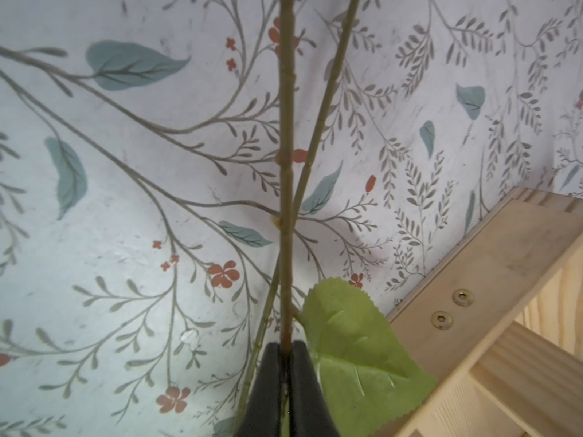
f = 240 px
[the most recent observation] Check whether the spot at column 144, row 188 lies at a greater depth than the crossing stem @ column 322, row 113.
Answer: No.
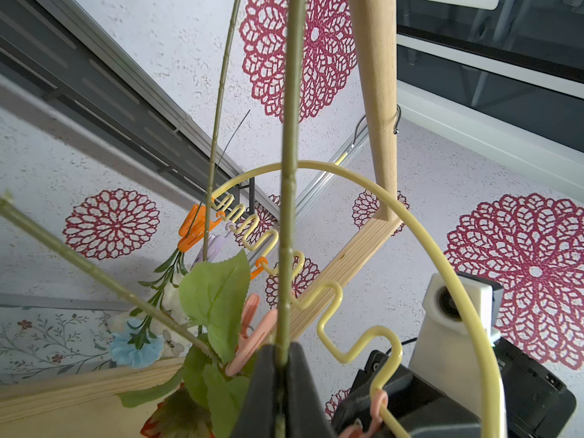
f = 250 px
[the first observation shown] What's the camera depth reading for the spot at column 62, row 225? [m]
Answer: 0.094 metres.
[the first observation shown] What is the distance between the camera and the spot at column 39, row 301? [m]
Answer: 0.099 metres.
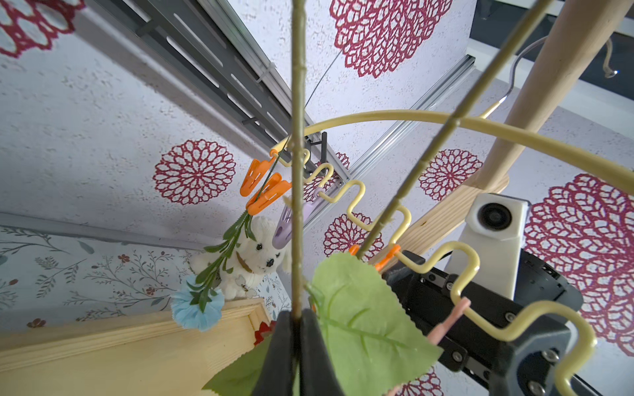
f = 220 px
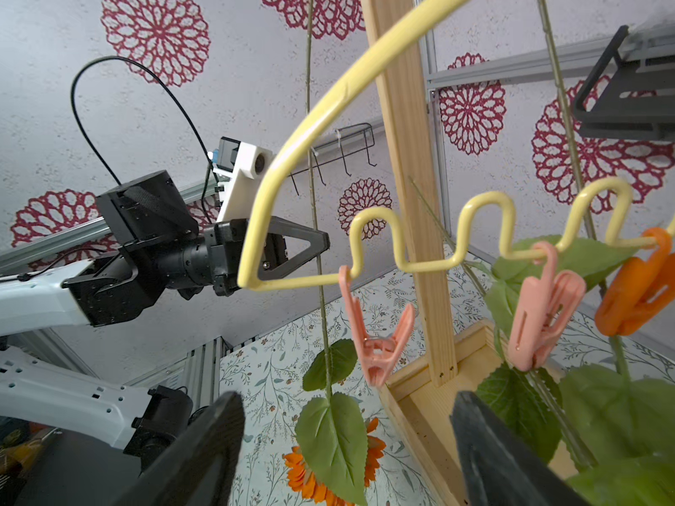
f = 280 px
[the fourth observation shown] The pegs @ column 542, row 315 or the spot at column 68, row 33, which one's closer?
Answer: The pegs @ column 542, row 315.
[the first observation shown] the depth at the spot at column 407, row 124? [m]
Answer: 0.144 metres.
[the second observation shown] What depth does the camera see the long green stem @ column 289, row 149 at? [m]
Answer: 0.065 metres.
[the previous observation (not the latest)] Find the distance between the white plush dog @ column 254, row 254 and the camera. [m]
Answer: 0.445 metres.
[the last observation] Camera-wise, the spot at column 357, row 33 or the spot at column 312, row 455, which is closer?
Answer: The spot at column 312, row 455.
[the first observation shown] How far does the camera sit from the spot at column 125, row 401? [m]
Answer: 0.127 metres.
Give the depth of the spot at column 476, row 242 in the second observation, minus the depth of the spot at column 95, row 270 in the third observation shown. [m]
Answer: 0.339 metres.
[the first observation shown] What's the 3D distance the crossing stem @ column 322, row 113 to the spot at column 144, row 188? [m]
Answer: 0.087 metres.
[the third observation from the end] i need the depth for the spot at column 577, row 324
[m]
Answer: 0.578 metres.
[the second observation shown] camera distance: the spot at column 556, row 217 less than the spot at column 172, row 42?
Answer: No.
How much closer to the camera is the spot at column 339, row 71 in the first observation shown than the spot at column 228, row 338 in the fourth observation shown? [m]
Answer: 0.696 metres.
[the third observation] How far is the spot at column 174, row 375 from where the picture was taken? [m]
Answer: 0.335 metres.
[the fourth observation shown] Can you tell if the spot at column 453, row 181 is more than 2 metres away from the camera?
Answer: No.
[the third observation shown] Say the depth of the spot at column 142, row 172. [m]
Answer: 0.410 metres.
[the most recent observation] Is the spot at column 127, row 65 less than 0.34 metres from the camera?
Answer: No.
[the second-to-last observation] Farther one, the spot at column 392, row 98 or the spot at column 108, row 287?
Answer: The spot at column 392, row 98.
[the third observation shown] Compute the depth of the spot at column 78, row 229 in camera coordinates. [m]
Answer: 0.392 metres.
